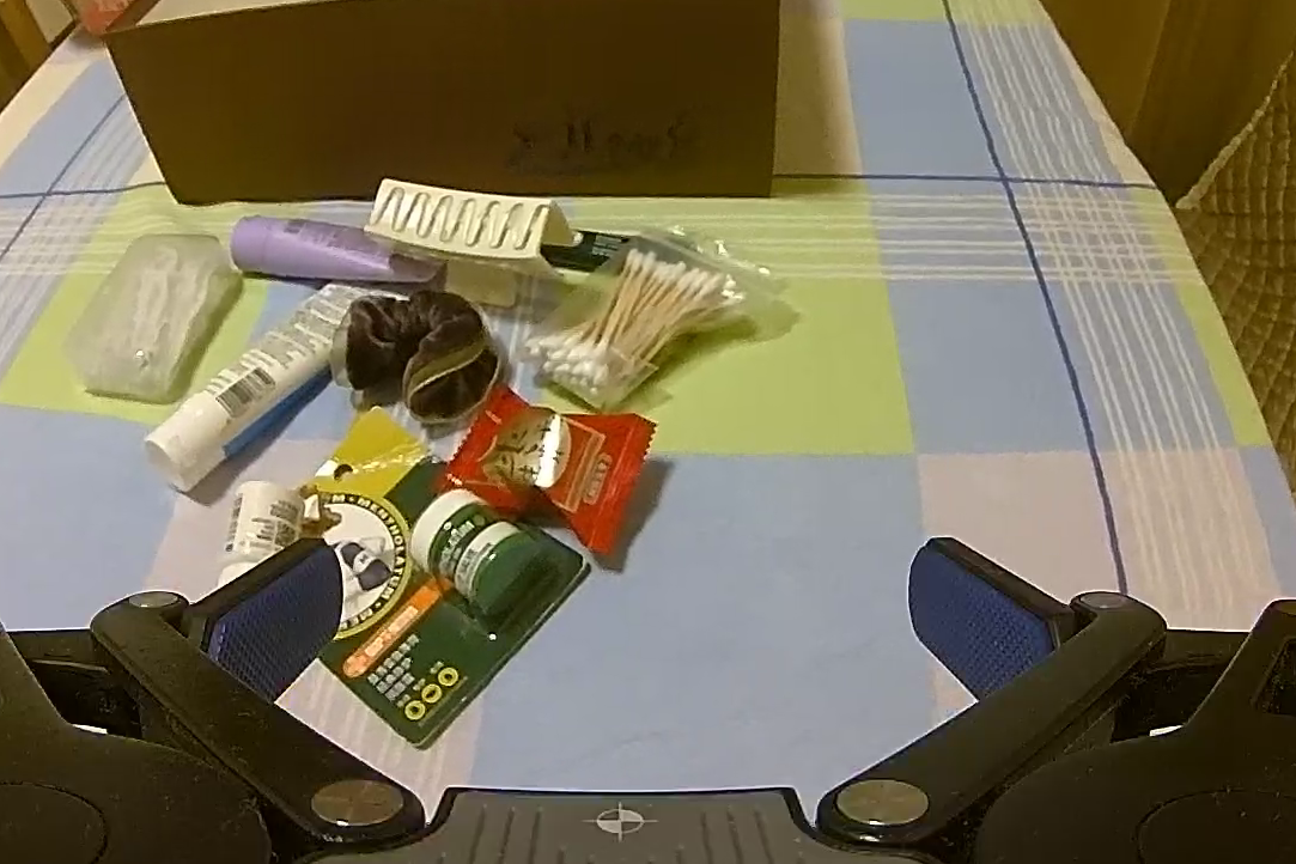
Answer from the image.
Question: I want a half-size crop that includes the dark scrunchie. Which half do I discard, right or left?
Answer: right

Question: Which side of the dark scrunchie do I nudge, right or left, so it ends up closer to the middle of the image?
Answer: left

